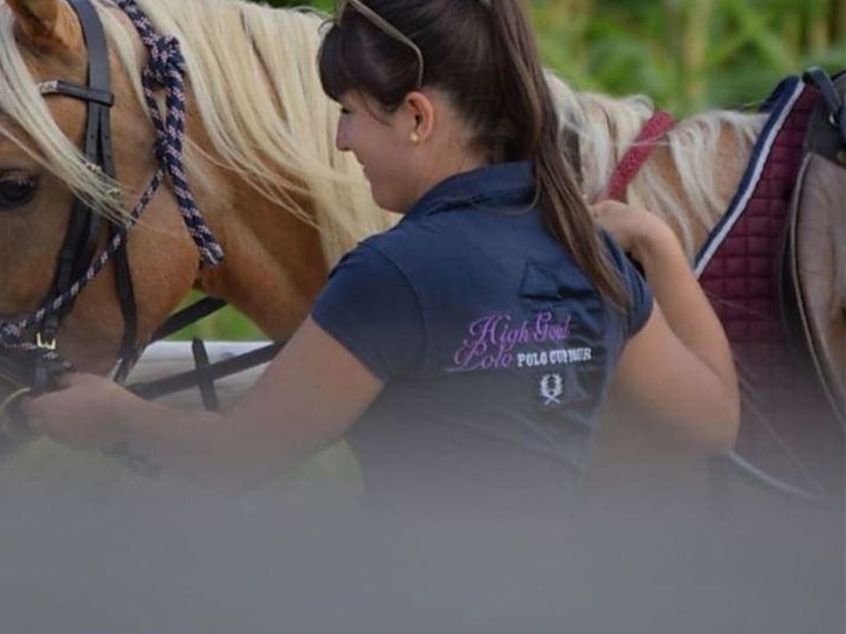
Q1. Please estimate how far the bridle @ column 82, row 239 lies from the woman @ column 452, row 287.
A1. 64 centimetres

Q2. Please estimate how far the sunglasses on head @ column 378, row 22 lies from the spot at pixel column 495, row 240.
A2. 24 centimetres

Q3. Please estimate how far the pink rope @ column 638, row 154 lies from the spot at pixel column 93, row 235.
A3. 63 centimetres

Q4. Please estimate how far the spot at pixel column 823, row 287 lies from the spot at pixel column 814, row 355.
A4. 8 centimetres

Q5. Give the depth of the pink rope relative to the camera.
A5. 295 centimetres

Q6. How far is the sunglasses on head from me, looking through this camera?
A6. 249 centimetres

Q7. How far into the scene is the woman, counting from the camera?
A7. 236 centimetres

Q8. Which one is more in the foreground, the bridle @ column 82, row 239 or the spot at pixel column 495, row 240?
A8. the spot at pixel column 495, row 240

